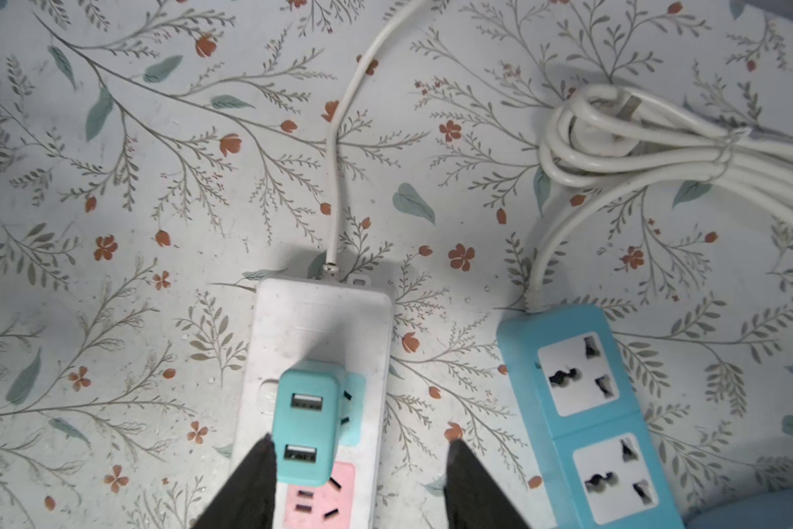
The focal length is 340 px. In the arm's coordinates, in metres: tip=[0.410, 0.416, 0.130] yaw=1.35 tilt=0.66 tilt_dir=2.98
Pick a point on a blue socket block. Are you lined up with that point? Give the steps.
Blue socket block: pixel (310, 399)
Spot straight below the gripper: (364, 399)
Error right in the picture: about -0.021 m
Error up in the picture: about 0.008 m
Picture right, in the arm's axes = (cos(yaw), sin(yaw)) = (cos(1.35), sin(1.35)) = (0.219, 0.976)
Picture up, in the arm's axes = (-sin(yaw), cos(yaw)) = (-0.976, 0.219)
Move = error right * picture right + error up * picture up = -0.021 * (0.219, 0.976) + 0.008 * (-0.976, 0.219) = (-0.012, -0.019) m
Target = tip + move = (0.410, 0.416) + (-0.012, -0.019) = (0.398, 0.397) m
Length of the move = sqrt((-0.012)^2 + (-0.019)^2) = 0.022 m
Lined up (within 0.02 m)? 0.022 >= 0.02, so no
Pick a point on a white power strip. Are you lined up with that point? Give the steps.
White power strip: pixel (323, 321)
Spot straight below the gripper: (364, 399)
Error right in the picture: about -0.022 m
Error up in the picture: about 0.038 m
Picture right, in the arm's axes = (cos(yaw), sin(yaw)) = (cos(1.35), sin(1.35)) = (0.219, 0.976)
Picture up, in the arm's axes = (-sin(yaw), cos(yaw)) = (-0.976, 0.219)
Move = error right * picture right + error up * picture up = -0.022 * (0.219, 0.976) + 0.038 * (-0.976, 0.219) = (-0.042, -0.013) m
Target = tip + move = (0.410, 0.416) + (-0.042, -0.013) = (0.368, 0.403) m
Length of the move = sqrt((-0.042)^2 + (-0.013)^2) = 0.044 m
Lined up (within 0.02 m)? 0.044 >= 0.02, so no
